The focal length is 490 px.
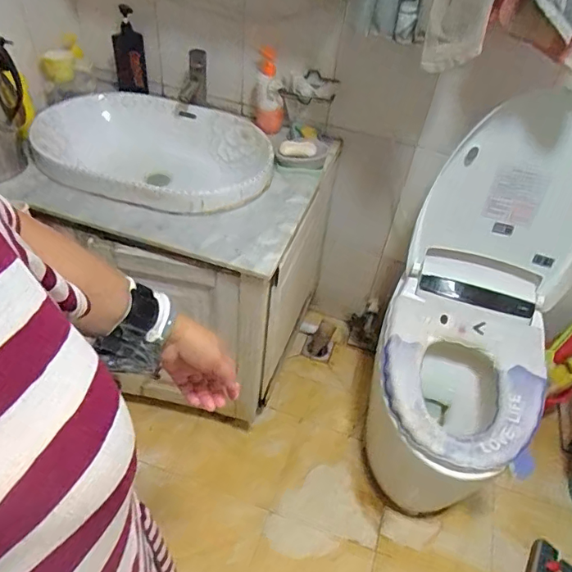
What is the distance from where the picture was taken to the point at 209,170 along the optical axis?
1344 mm

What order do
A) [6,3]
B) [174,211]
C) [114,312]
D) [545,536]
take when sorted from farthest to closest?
[545,536] > [6,3] > [174,211] > [114,312]

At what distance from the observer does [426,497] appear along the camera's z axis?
4.609 ft

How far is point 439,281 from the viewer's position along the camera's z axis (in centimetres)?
131.2

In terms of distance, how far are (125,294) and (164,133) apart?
950 mm

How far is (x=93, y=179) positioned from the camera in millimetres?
1097

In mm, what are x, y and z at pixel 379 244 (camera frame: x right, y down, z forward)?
(314, -138, 1647)

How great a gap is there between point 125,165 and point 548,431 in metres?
1.503

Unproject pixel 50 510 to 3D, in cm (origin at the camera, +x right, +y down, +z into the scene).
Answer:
(-12.2, 11.7, 25.6)

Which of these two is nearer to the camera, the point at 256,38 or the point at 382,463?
the point at 256,38

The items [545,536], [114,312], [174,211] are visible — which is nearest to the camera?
[114,312]

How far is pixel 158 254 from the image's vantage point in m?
1.061

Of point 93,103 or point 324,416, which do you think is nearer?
point 93,103

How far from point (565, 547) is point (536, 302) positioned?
0.686m

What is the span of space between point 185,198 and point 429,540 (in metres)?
1.108

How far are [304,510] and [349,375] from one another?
448 millimetres

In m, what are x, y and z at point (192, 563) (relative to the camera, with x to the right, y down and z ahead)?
(-0.237, 0.707, 1.256)

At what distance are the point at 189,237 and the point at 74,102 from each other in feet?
1.866

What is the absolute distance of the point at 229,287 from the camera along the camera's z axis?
1.076m

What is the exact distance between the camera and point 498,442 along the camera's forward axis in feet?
3.521

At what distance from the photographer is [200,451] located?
4.841 ft

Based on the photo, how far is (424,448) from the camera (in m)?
1.079

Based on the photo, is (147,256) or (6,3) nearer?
(147,256)
